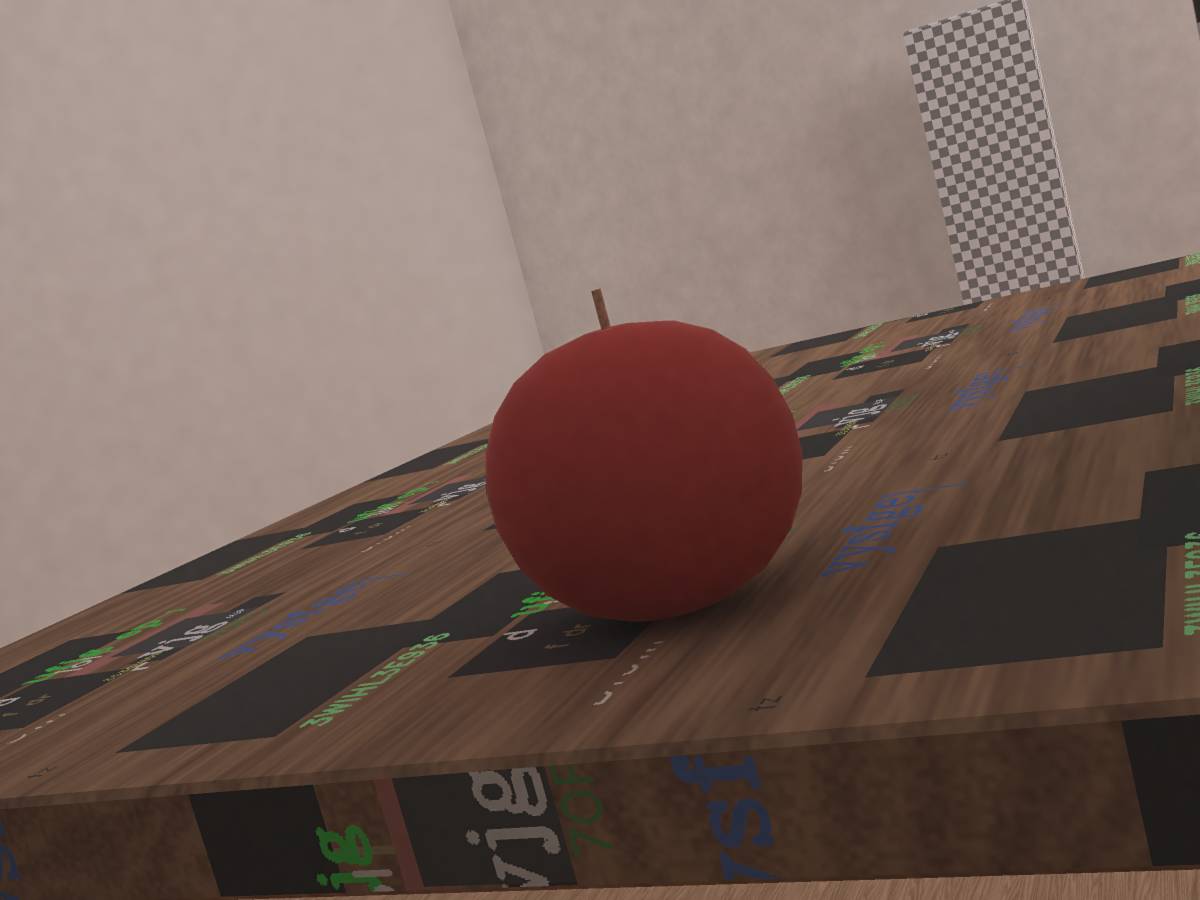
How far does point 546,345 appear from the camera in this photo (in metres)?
4.260

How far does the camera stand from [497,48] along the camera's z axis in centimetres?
405.0

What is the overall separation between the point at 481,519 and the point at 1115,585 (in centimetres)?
32.5

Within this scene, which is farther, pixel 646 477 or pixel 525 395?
pixel 525 395

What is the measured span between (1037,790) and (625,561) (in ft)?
0.364

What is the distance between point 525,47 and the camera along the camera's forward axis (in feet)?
13.065

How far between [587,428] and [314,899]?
76.52 inches

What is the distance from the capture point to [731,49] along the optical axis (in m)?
3.551

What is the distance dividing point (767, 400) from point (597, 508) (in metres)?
0.051

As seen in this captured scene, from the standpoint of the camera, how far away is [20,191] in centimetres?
302.0

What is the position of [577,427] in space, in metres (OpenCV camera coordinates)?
(-0.005, -0.005, 0.304)

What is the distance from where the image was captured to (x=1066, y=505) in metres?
0.342

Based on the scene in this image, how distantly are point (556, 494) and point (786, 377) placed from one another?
47.4 cm

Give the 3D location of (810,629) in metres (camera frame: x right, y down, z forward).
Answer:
(0.047, 0.040, 0.297)

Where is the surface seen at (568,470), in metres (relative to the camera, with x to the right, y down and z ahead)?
(-0.007, 0.005, 0.303)

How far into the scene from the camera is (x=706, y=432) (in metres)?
0.302

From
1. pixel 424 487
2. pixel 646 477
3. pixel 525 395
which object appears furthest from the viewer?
pixel 424 487

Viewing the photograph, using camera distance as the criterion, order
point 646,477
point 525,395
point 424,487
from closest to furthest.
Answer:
point 646,477, point 525,395, point 424,487

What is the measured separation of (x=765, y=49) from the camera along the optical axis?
11.445ft

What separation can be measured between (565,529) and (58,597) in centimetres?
296.1

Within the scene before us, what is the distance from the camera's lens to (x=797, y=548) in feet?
1.217
